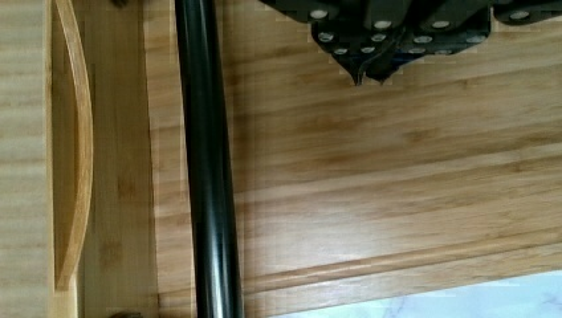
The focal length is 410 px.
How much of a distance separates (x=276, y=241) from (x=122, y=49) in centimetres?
15.0

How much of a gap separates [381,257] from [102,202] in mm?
162

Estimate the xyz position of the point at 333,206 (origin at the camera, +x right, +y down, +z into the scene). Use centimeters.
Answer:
(2.9, 3.2, 25.8)

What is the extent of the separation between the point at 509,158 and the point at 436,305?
102mm

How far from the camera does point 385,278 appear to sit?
0.826 ft

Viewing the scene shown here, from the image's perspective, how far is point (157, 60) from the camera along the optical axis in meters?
0.282

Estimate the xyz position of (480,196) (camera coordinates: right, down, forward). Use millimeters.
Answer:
(120, 26, 255)

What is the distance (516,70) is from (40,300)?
1.110ft

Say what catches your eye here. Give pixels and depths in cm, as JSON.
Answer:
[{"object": "handle", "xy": [204, 164], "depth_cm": 20.5}]

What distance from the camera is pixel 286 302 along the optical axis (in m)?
0.253

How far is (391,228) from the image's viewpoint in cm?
25.5

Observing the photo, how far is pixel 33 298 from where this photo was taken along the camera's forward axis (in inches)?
10.26

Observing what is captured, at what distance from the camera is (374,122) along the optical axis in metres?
0.265

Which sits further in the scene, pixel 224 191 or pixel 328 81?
pixel 328 81

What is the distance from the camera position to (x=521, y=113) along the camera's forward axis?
261 millimetres

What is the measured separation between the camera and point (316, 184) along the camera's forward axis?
26.1cm

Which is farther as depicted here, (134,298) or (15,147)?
(15,147)
